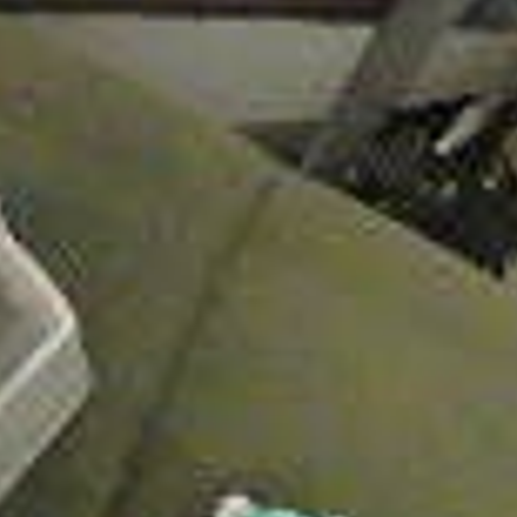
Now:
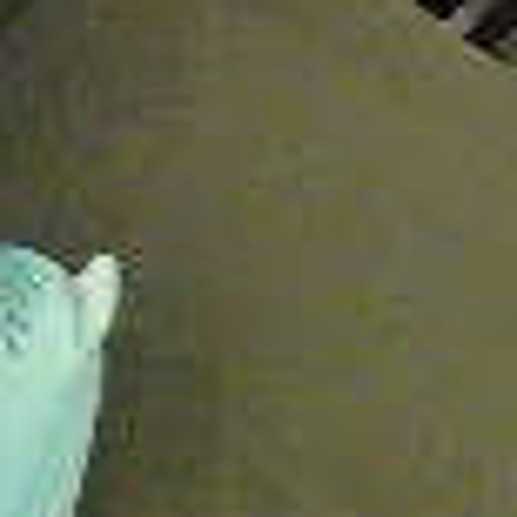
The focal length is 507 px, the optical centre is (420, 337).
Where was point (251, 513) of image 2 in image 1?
out of view
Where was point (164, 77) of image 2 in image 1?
[318, 360]
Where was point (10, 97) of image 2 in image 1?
[219, 381]
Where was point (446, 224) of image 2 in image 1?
[498, 440]
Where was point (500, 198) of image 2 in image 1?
out of view
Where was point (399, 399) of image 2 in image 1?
out of view
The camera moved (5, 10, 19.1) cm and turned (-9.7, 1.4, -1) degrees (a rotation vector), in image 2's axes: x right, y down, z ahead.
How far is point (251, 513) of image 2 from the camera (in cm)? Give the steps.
Match in image 1: out of view, so can't triangulate
Estimated depth ≈ 25.2 cm
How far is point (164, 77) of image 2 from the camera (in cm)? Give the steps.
Match in image 1: (318, 360)
Lens distortion: too large to triangulate
Estimated depth ≈ 26.7 cm
